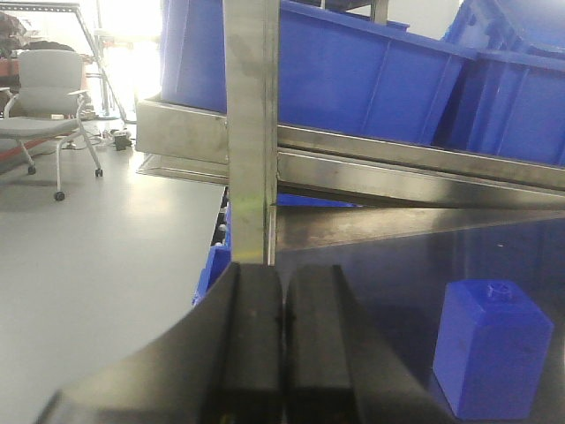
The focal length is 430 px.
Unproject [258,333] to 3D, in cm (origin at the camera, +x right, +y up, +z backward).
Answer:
(-0.3, -2.8, -8.8)

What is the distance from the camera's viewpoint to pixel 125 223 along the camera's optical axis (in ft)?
7.07

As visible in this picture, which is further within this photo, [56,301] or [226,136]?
[56,301]

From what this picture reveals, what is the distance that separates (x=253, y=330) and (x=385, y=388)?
0.095 feet

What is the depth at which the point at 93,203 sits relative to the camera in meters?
2.37

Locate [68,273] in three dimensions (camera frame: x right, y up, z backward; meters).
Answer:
(-0.786, -0.312, -1.711)

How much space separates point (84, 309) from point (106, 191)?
3.861 ft

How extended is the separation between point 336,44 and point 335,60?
22 mm

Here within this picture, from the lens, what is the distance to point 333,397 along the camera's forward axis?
7.1cm

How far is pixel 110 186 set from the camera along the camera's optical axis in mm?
2617

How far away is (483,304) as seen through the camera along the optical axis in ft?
0.81

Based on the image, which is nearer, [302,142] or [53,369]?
[302,142]

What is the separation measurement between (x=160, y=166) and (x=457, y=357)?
0.47m

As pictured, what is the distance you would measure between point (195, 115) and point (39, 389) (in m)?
1.00

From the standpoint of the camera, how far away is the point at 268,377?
7.6cm

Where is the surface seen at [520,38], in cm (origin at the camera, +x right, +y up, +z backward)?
(34.6, 21.5, -61.3)

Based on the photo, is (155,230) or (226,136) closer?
(226,136)

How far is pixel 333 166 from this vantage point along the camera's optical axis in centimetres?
57.0

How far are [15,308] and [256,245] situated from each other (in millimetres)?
1274

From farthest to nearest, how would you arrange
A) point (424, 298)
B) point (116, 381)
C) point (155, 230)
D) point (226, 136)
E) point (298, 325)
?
point (155, 230) > point (226, 136) > point (424, 298) > point (298, 325) > point (116, 381)

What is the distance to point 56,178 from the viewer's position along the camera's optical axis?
2708mm

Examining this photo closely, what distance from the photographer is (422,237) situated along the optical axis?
0.50 meters

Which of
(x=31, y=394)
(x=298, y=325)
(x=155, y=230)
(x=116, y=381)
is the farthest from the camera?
(x=155, y=230)
